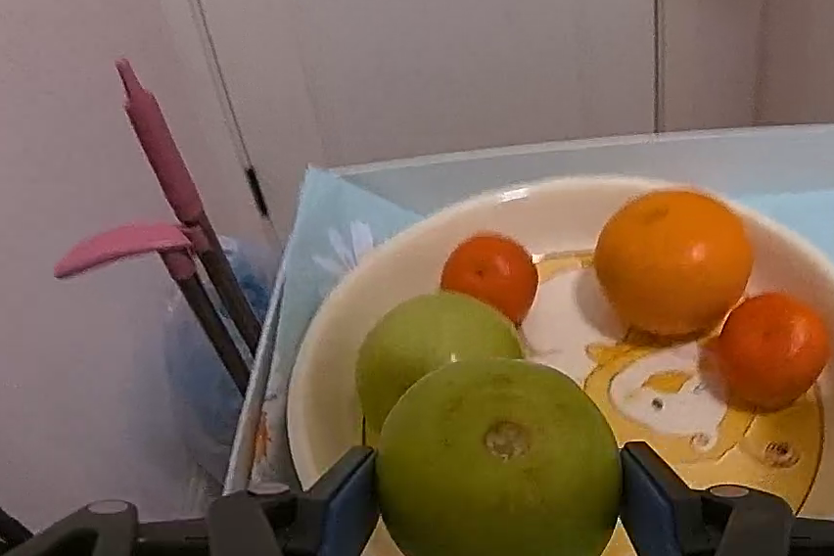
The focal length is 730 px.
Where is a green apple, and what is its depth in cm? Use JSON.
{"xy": [499, 474], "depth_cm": 12.6}
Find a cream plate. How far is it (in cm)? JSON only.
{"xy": [820, 451], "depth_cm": 22.0}
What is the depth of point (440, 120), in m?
1.248
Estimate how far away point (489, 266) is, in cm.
26.6
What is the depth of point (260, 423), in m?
0.217
